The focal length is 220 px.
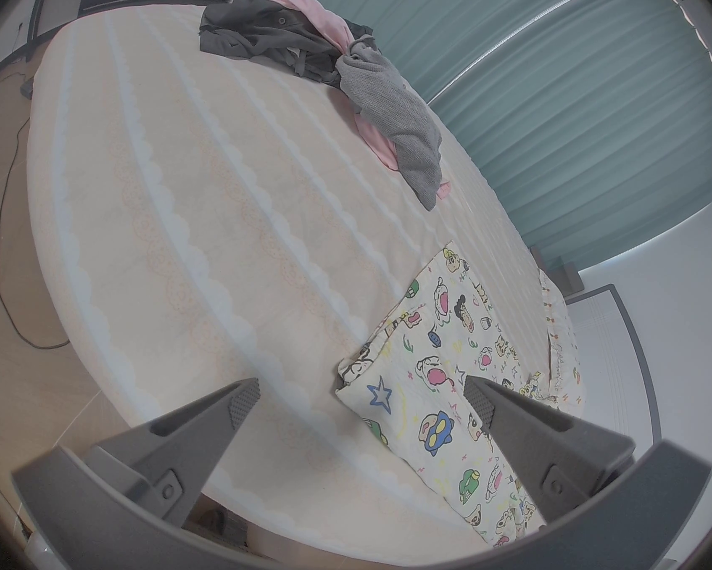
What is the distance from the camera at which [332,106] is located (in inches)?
12.38

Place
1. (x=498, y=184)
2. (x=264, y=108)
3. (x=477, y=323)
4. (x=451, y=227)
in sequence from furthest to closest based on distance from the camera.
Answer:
(x=498, y=184) > (x=451, y=227) > (x=477, y=323) > (x=264, y=108)

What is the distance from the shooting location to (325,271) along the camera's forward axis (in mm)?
191

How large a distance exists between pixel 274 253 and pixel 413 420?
0.574 ft

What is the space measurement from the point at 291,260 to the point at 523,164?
161.9cm

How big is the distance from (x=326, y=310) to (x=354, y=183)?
177mm

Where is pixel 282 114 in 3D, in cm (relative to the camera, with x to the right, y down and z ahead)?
(-9.8, -22.4, 23.2)

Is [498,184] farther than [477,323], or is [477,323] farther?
[498,184]

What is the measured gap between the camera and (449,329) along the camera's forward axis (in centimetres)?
27.9

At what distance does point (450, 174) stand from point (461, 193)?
6.8 centimetres

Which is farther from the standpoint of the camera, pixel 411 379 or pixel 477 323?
pixel 477 323

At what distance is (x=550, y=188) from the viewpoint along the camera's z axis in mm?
1049

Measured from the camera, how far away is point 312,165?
0.755 ft

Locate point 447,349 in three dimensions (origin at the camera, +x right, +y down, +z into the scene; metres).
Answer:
(0.118, 0.085, 0.264)

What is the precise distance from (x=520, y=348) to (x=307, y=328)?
0.53 m

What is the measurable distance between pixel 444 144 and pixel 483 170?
77.3 centimetres

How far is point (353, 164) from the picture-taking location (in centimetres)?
28.1

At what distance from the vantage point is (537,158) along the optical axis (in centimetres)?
98.7

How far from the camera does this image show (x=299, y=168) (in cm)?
21.6

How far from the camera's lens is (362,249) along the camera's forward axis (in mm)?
231

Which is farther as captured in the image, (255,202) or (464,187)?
(464,187)

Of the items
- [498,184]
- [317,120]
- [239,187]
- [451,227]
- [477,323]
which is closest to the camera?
[239,187]

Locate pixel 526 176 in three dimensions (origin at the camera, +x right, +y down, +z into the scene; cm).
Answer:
(112.1, -70.2, 109.0)
